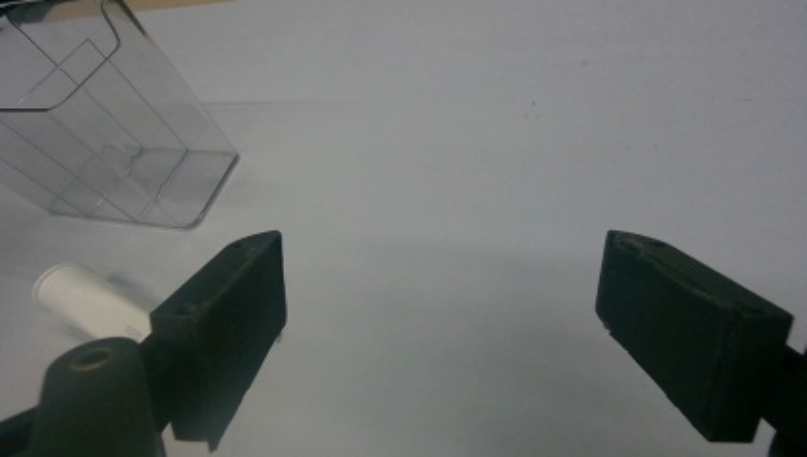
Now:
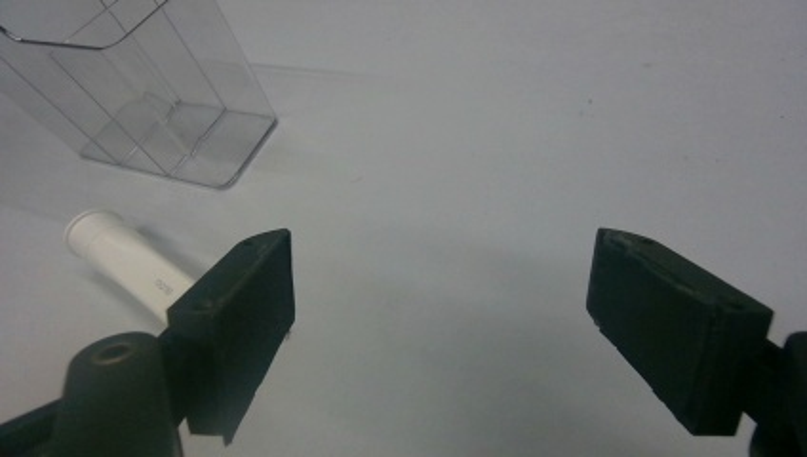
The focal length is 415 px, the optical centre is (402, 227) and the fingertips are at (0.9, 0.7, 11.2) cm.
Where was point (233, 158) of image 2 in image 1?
[197, 198]
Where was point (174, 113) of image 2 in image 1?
[136, 160]
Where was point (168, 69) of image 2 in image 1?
[123, 119]
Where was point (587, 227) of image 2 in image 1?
[562, 225]
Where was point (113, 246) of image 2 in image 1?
[82, 298]
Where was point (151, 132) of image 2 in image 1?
[114, 182]
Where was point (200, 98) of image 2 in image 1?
[162, 142]
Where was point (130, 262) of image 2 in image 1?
[99, 312]
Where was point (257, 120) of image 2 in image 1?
[219, 158]
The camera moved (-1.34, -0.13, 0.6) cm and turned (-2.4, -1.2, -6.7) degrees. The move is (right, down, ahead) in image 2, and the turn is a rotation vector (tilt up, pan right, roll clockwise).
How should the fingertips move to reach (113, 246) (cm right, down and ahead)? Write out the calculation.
In image 1: (82, 298)
Lens distortion: small
Corrected for the turn = (82, 298) rotated by (2.4, 1.2, 6.7) degrees = (92, 243)
Disparity in x = 92 - 113 = -21 px
Pixels from centre = 92 - 402 = -310 px
Depth = (focal length × move right - pixels from centre × move ahead) / disparity = (415 × (-1.34) - (-310) × 0.6) / (-21) = (-556.1 - (-186)) / (-21) = -370.1 / (-21) = 17.6 cm
Right of the camera = (x - centre x) × depth / focal length = (113 - 402) × 17.6 / 415 = -12.3 cm
Down from the camera = (y - centre y) × depth / focal length = (246 - 227) × 17.6 / 415 = 0.8 cm
From the fingertips = (right, down, depth) - fingertips = (-12.3, 0.8, 17.6) - (0.9, 0.7, 11.2) = (-13.2, 0.1, 6.4) cm
Would closing now pinch that exact spot? no
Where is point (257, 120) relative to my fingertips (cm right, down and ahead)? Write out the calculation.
In image 1: (219, 158)
Lens distortion: small
Corrected for the turn = (219, 158) rotated by (2.4, 1.2, 6.7) degrees = (238, 120)
Disparity in x = 238 - 257 = -19 px
Pixels from centre = 238 - 402 = -164 px
Depth = (focal length × move right - pixels from centre × move ahead) / disparity = (415 × (-1.34) - (-164) × 0.6) / (-19) = (-556.1 - (-98.4)) / (-19) = -457.7 / (-19) = 24.1 cm
Right of the camera = (x - centre x) × depth / focal length = (257 - 402) × 24.1 / 415 = -8.4 cm
Down from the camera = (y - centre y) × depth / focal length = (120 - 227) × 24.1 / 415 = -6.2 cm
From the fingertips = (right, down, depth) - fingertips = (-8.4, -6.2, 24.1) - (0.9, 0.7, 11.2) = (-9.3, -6.9, 12.9) cm
Would closing now pinch that exact spot? no
